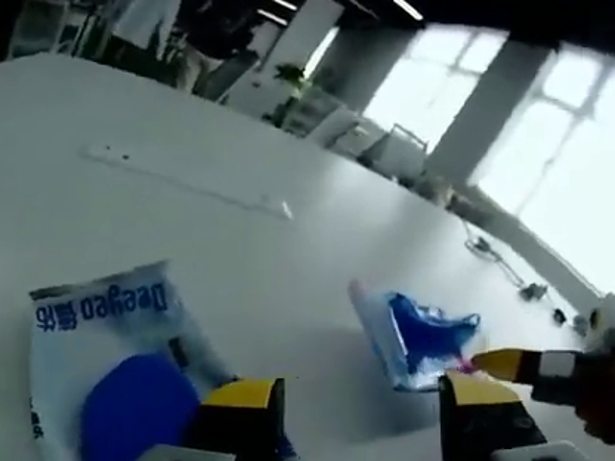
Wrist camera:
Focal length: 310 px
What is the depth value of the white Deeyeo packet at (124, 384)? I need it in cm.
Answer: 13 cm.
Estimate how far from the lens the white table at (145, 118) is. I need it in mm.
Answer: 489 mm.
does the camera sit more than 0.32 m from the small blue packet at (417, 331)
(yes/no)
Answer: No.
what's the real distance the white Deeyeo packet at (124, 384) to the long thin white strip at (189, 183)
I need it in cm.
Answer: 29 cm.
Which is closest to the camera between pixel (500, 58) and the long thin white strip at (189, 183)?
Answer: The long thin white strip at (189, 183).
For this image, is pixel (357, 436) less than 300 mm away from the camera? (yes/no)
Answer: Yes.
